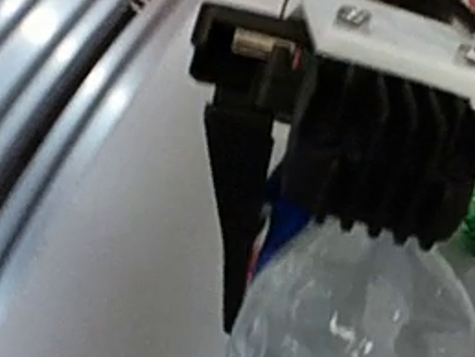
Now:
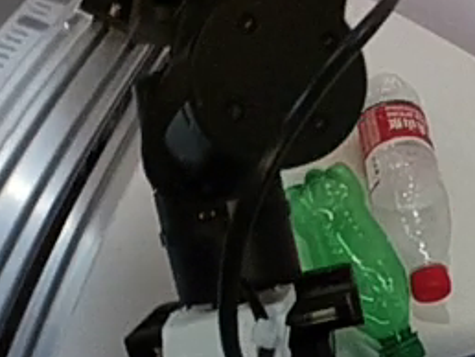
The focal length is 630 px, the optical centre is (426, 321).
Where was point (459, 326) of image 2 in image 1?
out of view
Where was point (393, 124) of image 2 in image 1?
out of view
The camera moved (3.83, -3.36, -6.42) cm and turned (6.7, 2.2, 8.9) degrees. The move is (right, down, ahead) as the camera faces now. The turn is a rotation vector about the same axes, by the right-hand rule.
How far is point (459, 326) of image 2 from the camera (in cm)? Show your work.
Same point in image 1: out of view, so can't triangulate
Depth by eye ≈ 53.5 cm
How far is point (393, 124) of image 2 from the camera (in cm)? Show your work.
Same point in image 1: out of view, so can't triangulate
Depth by eye ≈ 52.5 cm
